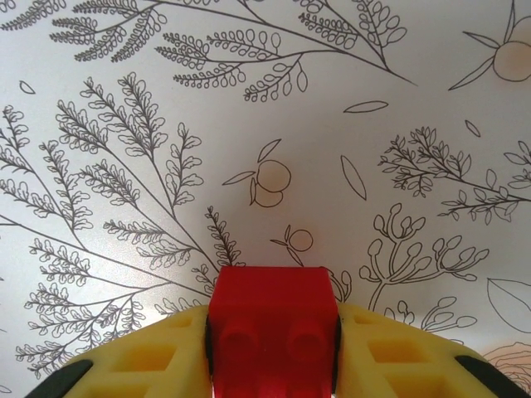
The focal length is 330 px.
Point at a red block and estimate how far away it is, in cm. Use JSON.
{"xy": [271, 314], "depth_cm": 7.8}
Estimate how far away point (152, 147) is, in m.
0.087
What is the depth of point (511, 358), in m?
0.103
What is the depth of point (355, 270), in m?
0.096
